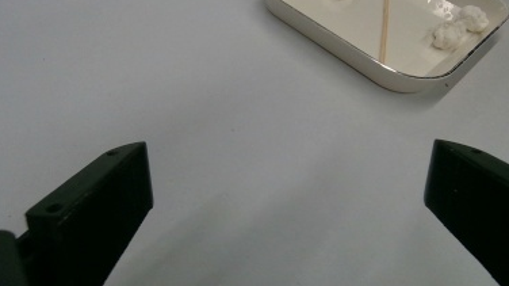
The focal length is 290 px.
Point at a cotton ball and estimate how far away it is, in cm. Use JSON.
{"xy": [471, 16], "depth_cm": 21.8}
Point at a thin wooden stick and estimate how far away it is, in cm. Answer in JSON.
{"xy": [385, 2], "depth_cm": 24.3}
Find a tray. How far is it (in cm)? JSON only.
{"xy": [340, 19], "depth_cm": 22.3}
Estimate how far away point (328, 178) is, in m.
0.143
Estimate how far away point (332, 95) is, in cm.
17.6
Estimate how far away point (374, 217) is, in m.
0.132
